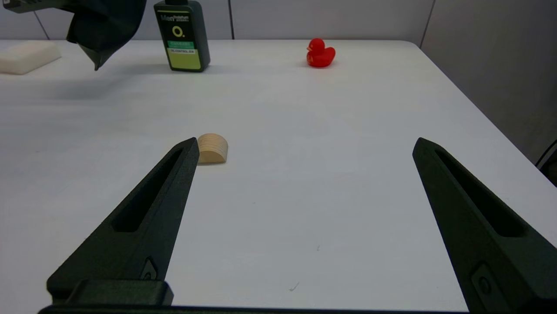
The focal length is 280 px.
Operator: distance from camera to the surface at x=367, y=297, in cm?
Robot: 22.8 centimetres
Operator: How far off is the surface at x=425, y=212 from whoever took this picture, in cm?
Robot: 29.2 centimetres
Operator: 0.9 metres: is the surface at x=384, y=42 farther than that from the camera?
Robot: no
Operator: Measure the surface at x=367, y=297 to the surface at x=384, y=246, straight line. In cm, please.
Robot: 5.4 centimetres
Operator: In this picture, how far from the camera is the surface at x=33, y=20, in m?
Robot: 0.692 metres
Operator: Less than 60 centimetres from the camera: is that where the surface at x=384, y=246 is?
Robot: yes
